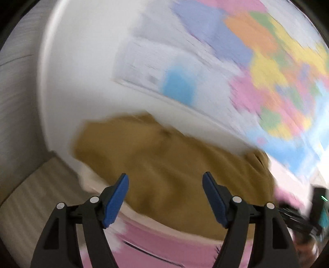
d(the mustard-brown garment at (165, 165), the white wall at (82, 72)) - 22.9 inches.
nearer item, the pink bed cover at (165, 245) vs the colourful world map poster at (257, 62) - The pink bed cover.
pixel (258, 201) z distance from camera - 7.2 inches.
